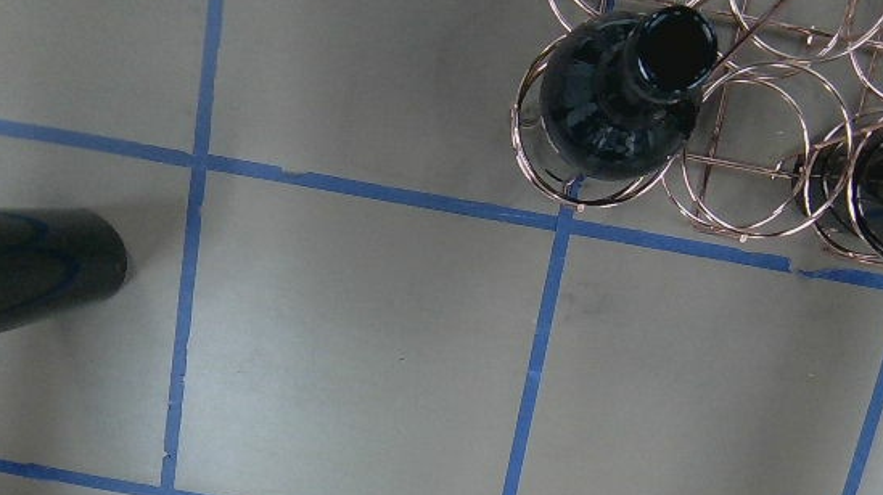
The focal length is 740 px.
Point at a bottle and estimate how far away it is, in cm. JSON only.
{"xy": [618, 110], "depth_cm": 29.9}
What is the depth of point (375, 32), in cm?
46.8
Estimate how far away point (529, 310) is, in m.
0.503
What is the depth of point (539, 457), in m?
0.525
